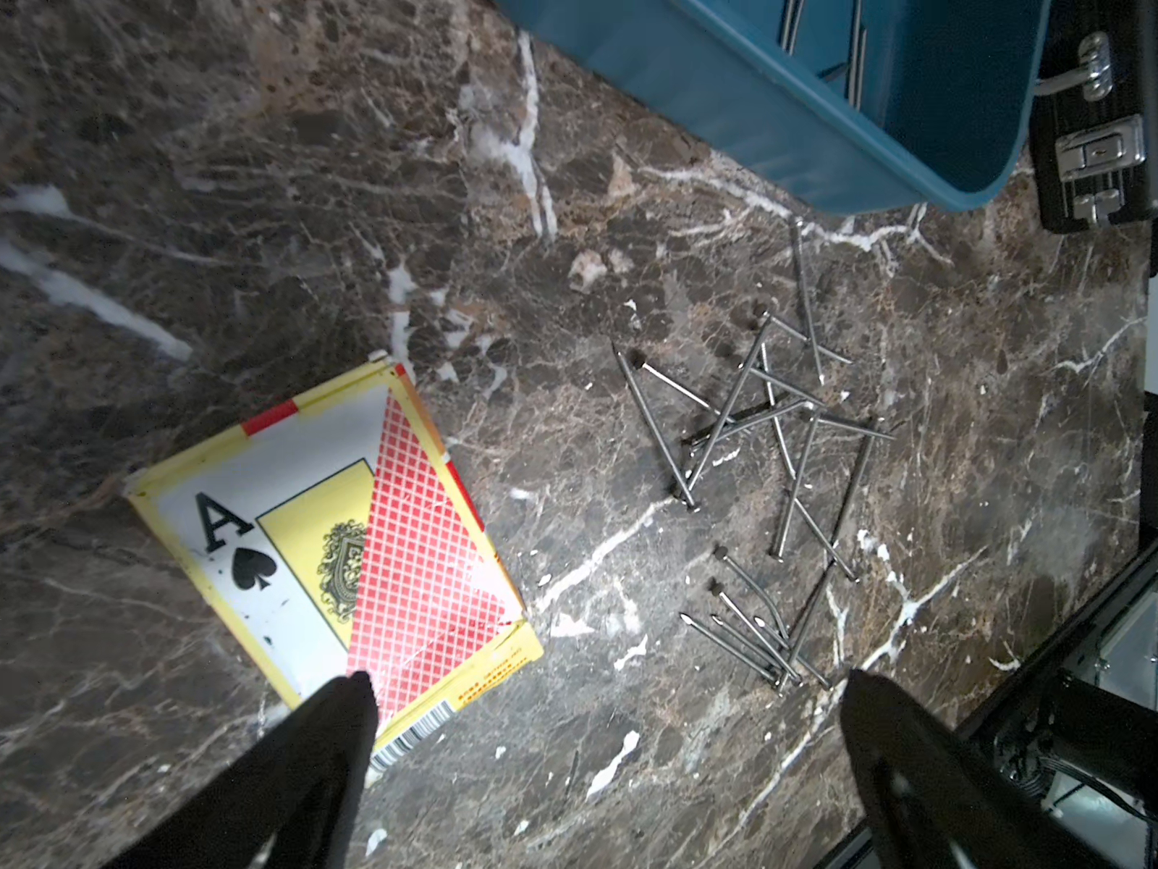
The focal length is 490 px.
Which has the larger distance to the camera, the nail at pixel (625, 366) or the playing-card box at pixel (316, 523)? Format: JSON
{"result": "nail"}
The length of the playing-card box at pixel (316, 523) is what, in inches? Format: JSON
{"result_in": 4.0}
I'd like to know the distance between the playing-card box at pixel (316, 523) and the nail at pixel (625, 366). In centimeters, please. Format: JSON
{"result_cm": 11.5}
